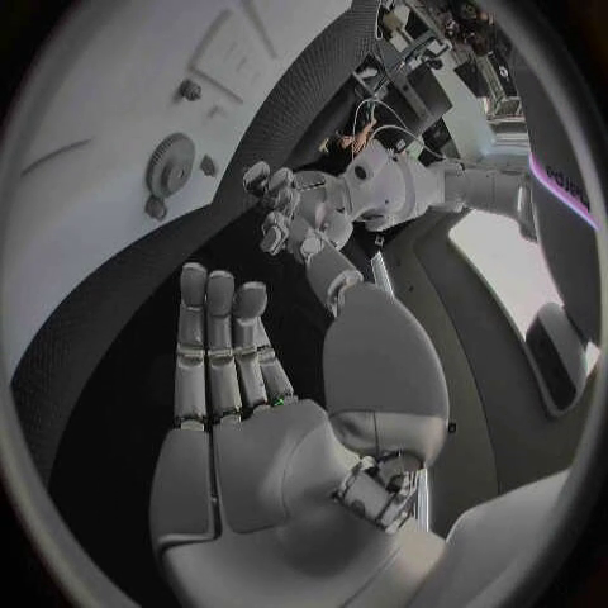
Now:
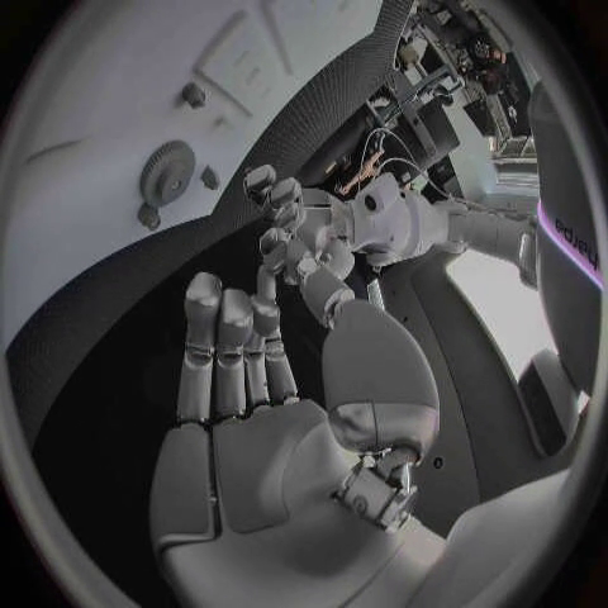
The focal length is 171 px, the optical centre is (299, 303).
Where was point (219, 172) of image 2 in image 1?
[217, 160]
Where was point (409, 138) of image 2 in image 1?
[400, 105]
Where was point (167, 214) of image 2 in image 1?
[173, 204]
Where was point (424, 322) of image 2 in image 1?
[430, 289]
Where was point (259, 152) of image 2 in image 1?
[253, 134]
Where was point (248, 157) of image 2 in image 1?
[243, 141]
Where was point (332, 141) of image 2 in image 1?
[323, 117]
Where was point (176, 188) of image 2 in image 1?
[180, 177]
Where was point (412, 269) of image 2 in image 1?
[414, 236]
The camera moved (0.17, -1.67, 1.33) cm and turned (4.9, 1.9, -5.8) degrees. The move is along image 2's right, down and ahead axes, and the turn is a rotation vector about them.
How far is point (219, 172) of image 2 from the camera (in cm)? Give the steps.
In image 1: (217, 160)
Lens distortion: too large to triangulate
Depth ≈ 20.9 cm
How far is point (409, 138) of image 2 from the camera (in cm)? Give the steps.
In image 1: (400, 105)
Lens distortion: too large to triangulate
Depth ≈ 103.3 cm
